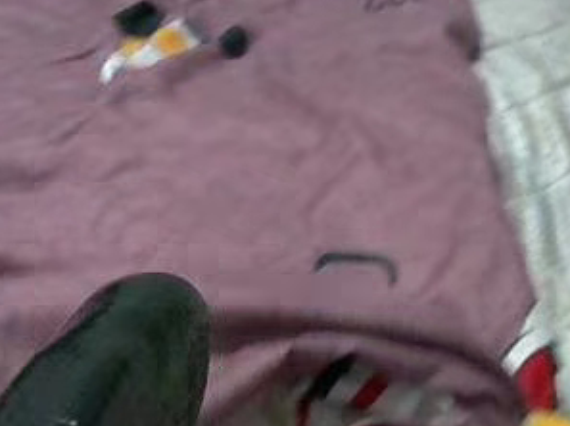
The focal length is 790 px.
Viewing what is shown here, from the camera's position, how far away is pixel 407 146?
1.581ft

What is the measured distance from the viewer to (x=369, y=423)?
0.918ft

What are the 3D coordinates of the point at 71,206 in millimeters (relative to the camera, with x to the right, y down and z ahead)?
(-113, -2, 446)

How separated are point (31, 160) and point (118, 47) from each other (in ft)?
0.62

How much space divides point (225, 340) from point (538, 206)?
11.52 inches

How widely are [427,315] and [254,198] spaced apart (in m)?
0.19

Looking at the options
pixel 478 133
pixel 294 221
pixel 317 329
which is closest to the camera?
pixel 317 329

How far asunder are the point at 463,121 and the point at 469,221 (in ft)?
0.47

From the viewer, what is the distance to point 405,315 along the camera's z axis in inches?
10.79

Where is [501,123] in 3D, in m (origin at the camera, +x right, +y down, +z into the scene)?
(0.163, -0.067, 0.579)

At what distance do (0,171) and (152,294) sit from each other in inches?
16.06

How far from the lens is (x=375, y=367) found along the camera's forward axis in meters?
0.28

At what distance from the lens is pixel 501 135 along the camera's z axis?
1.853 feet

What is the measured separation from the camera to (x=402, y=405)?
280mm

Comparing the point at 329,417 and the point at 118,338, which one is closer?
the point at 118,338

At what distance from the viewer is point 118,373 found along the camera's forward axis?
0.248 ft

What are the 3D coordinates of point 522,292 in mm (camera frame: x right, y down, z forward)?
(114, 38, 363)

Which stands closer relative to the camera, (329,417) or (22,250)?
(329,417)

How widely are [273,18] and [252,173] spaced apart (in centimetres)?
27.3

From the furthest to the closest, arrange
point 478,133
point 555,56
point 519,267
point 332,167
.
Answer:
point 555,56, point 478,133, point 332,167, point 519,267

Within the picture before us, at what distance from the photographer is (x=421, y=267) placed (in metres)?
0.39

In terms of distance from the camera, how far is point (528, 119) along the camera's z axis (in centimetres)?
58.6

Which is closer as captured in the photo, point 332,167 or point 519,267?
point 519,267
